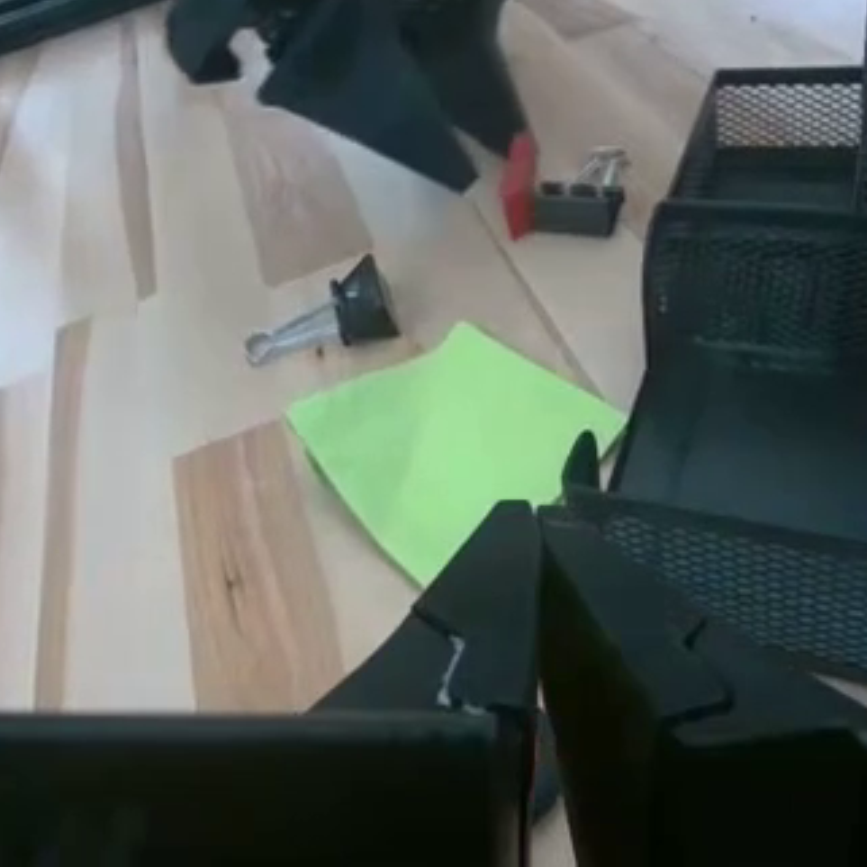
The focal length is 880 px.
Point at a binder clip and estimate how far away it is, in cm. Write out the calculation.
Location: (576, 206)
Edges: (537, 186), (621, 193)
Apparent size = √((621 - 537)² + (193 - 186)²) = 84 px
Physical size ≈ 3.2 cm
Distance = focal length × physical size / apparent size = 880 × 3.2 / 84 = 33.5 cm
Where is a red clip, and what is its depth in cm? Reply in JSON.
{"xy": [522, 149], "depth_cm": 35.3}
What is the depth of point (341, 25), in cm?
29.8
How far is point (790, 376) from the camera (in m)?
0.254
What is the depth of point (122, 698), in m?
0.228
